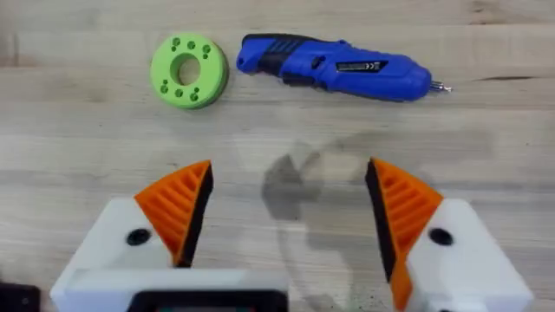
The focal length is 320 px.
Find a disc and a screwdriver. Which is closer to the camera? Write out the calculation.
Disc: pixel (189, 69), depth ≈ 38.3 cm
Screwdriver: pixel (334, 66), depth ≈ 31.9 cm
Depths: 31.9 < 38.3
Closer to the camera: screwdriver
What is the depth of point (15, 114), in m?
0.42
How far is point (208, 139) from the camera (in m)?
0.38
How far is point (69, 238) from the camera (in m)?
0.41
